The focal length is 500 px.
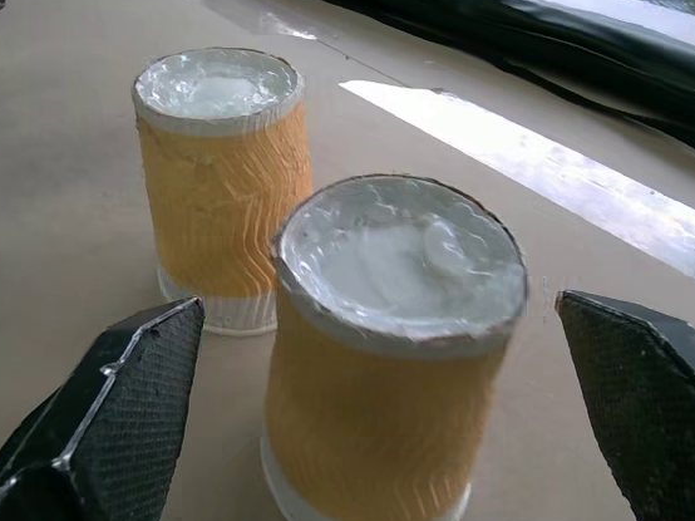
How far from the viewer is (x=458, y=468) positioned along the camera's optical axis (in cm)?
11.9

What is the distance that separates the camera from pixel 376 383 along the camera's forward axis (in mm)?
95

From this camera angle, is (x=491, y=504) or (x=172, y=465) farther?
(x=491, y=504)

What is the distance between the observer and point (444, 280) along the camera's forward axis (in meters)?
0.101

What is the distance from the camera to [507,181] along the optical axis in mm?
266

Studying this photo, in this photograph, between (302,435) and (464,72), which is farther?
(464,72)

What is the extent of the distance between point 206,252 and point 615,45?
1.099ft

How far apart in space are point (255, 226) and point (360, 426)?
3.27 inches

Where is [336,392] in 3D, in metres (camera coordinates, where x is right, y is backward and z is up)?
(-0.002, -0.099, -0.026)

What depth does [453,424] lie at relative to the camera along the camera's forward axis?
105 mm

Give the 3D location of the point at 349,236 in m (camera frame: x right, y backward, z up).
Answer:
(0.000, -0.110, 0.005)

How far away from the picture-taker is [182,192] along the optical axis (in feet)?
0.502

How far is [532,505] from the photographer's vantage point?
137 millimetres

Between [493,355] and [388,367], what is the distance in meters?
0.023

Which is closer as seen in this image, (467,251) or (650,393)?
(650,393)

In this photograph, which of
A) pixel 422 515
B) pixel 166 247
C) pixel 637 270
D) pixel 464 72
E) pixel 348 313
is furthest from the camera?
pixel 464 72

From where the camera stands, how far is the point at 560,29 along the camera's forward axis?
35.9 centimetres

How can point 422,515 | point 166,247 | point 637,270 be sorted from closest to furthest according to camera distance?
point 422,515, point 166,247, point 637,270

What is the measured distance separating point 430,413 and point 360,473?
0.023m

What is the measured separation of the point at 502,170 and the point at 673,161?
11.0cm

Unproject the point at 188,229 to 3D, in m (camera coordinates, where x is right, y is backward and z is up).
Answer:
(-0.052, -0.161, 0.010)

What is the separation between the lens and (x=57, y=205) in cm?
23.2
